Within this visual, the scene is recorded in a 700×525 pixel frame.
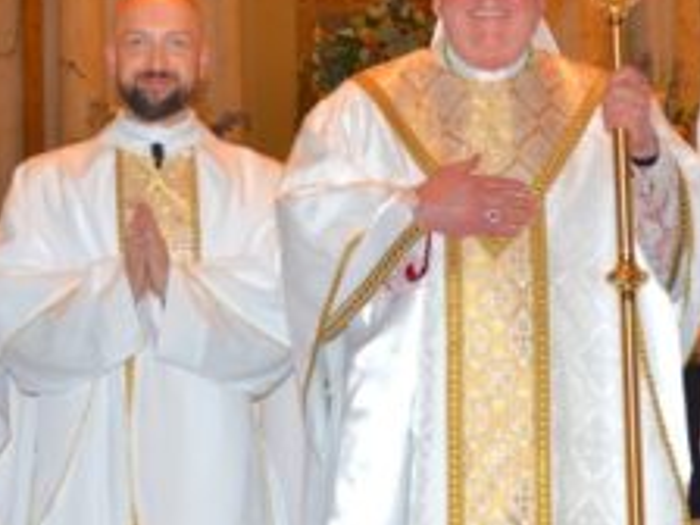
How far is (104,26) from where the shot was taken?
40.4 ft

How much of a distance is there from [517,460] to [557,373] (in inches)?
9.1

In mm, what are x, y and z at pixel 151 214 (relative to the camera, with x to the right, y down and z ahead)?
(-528, -130, 6028)

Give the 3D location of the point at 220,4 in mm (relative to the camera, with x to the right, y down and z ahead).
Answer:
(-723, -1439, 12522)

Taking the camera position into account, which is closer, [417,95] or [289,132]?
[417,95]

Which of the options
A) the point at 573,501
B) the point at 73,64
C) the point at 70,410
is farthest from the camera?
the point at 73,64

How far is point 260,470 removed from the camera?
617cm

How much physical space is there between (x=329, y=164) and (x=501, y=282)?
49 cm

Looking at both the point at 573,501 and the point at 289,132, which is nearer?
the point at 573,501

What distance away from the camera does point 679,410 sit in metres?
5.19

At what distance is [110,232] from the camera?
6156 millimetres

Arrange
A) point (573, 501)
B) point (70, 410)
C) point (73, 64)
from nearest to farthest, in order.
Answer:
point (573, 501)
point (70, 410)
point (73, 64)

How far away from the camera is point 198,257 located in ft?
20.2

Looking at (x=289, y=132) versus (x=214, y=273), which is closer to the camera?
(x=214, y=273)

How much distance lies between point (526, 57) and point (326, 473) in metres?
1.10

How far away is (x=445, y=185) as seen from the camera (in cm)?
495

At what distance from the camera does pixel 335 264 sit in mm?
5142

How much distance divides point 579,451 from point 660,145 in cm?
73

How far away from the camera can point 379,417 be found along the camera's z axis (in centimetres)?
522

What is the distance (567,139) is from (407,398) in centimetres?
72

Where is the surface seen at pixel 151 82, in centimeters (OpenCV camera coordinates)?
(-55, -50, 621)

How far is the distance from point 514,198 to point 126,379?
159 centimetres

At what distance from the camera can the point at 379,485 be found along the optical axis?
17.0 feet
